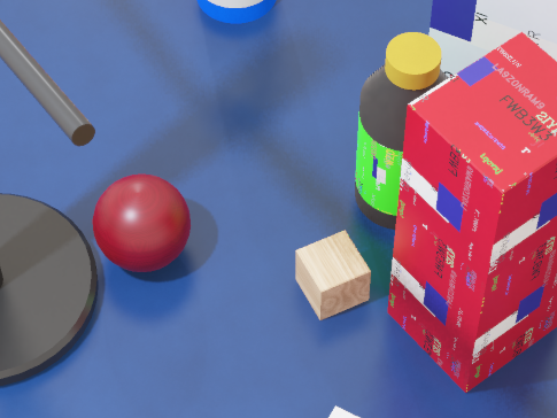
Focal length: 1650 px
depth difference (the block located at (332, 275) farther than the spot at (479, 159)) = 15.4 centimetres.
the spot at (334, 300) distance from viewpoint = 93.4 centimetres.
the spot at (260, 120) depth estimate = 103.0 centimetres.
